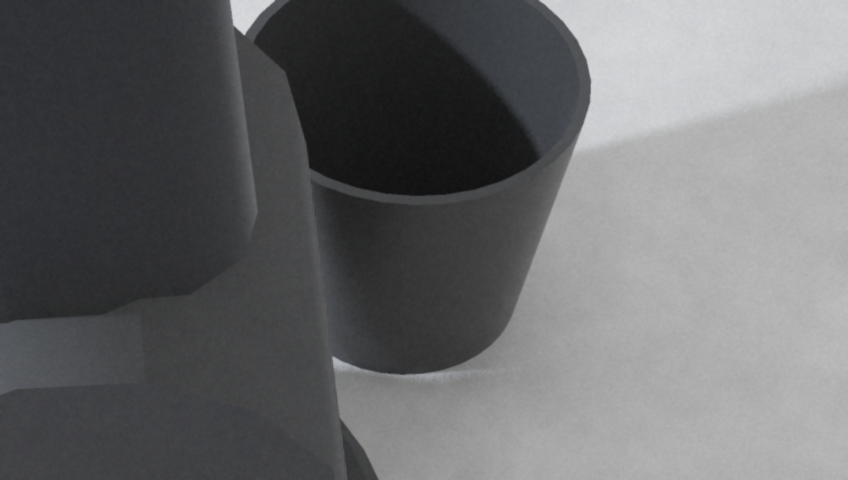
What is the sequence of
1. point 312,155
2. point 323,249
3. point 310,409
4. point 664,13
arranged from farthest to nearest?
point 664,13
point 312,155
point 323,249
point 310,409

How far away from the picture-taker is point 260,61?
1.982 ft

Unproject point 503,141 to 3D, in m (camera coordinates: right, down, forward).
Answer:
(0.022, -0.027, 0.733)

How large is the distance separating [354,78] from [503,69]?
0.04 meters

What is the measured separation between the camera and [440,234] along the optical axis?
0.67 meters

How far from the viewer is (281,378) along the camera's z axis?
534mm

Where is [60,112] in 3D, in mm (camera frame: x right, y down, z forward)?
(-65, -23, 480)

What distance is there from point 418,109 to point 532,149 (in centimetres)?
3.8

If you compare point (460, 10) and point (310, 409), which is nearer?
point (310, 409)

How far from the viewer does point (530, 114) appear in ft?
2.36

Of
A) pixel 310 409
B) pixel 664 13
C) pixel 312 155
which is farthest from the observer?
pixel 664 13

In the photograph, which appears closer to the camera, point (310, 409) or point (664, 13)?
point (310, 409)

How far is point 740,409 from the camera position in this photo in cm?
71.7

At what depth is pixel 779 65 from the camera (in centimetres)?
81.3

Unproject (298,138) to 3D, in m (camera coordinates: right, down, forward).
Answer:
(-0.029, -0.023, 0.613)

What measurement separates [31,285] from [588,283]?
26.5 cm

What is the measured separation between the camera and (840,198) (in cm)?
77.5

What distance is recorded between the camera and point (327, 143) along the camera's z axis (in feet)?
2.42

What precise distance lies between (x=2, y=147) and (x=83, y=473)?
76mm

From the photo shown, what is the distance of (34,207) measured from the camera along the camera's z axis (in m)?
0.50

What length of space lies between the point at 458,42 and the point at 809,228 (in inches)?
4.71

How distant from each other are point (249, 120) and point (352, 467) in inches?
4.31
